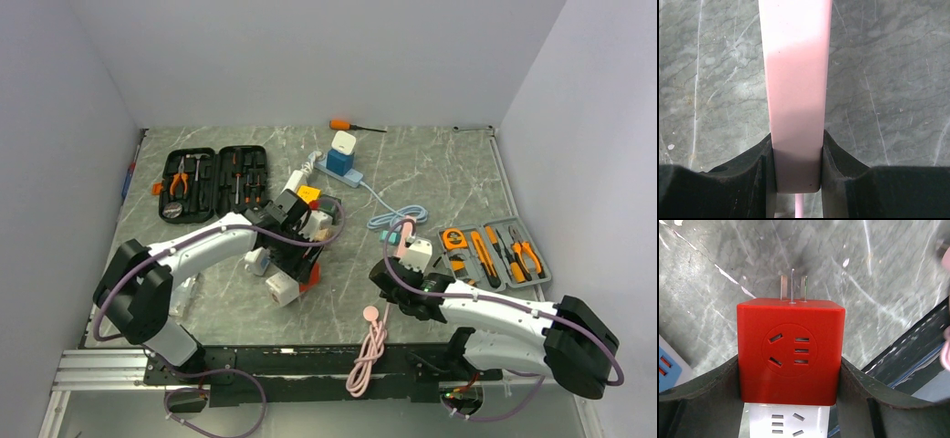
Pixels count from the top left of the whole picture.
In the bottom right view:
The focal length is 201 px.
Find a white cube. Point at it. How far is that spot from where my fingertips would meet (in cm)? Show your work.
Where the fingertips would meet: at (792, 355), depth ≈ 14.9 cm
White cube: at (784, 421), depth ≈ 13.6 cm
Ahead = object depth - fingertip depth = 13.6 - 14.9 = -1.3 cm
Right of the fingertips ≈ -0.4 cm
Down from the fingertips ≈ 4.4 cm
Total distance = √(ahead² + right² + down²) = √((-1.3)² + (-0.4)² + 4.4²) = 4.6 cm
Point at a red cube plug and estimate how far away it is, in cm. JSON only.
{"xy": [790, 345], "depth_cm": 11.4}
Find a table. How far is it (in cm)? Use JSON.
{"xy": [882, 266], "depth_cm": 20.5}
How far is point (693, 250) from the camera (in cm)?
15.6
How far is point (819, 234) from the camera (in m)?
0.174
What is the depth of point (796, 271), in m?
0.185
